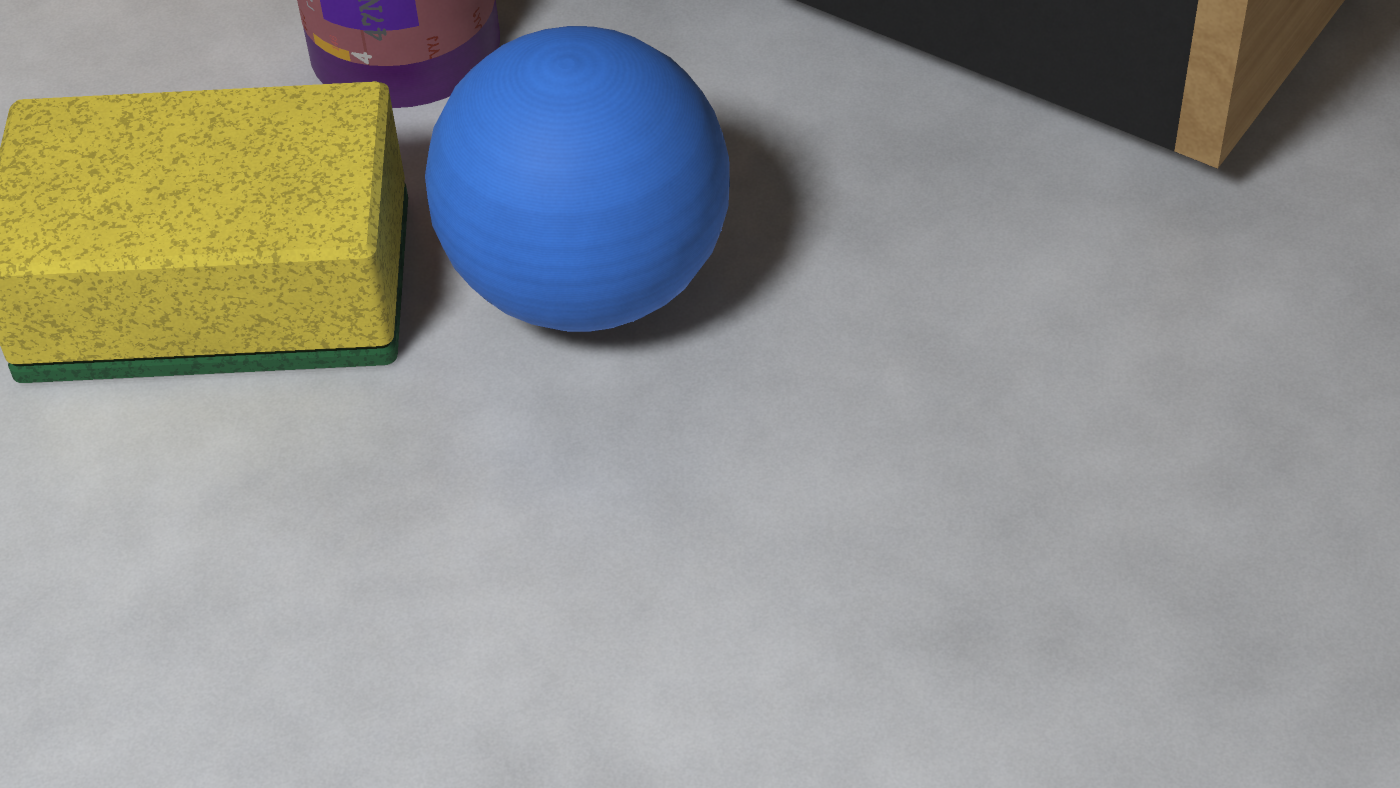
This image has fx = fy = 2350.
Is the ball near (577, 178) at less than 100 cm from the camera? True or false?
true
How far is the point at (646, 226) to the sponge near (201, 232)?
10.6 cm
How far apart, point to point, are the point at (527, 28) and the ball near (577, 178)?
14.2 cm
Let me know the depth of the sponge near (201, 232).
54.8 cm
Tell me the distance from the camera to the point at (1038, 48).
60.0 cm
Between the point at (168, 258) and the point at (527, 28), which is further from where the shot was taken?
the point at (527, 28)
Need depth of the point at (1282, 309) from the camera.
57.5 cm
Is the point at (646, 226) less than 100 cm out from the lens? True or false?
true
